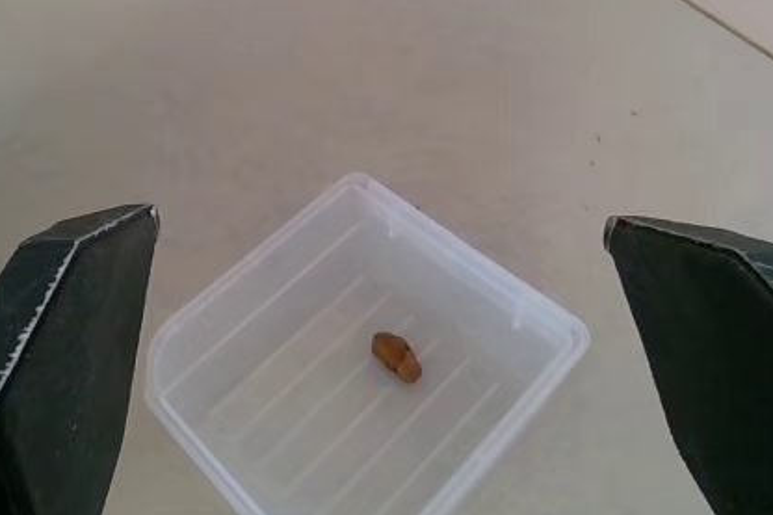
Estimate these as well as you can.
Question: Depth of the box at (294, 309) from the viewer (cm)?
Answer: Roughly 28.0 cm

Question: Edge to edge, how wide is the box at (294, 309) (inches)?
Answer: Roughly 4.6 in

